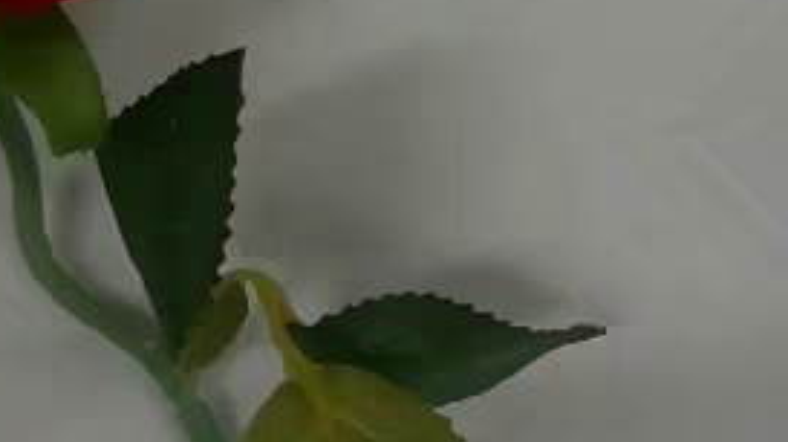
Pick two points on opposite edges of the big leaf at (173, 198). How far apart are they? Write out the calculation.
Physical size ≈ 1.9 cm
Edge pixels: (107, 193), (231, 204)
Size in pixels = √((231 − 107)² + (204 − 193)²) = 124 px
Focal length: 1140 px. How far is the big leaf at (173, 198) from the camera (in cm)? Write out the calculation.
Distance = focal length × physical size / size in pixels = 1140 × 1.9 / 124 = 17.5 cm
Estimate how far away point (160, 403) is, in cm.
19.7
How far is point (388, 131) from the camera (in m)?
0.183
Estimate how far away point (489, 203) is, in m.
0.188
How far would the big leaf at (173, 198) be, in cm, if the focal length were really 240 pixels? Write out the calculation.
Distance = focal length × physical size / size in pixels = 240 × 1.9 / 124 = 3.7 cm
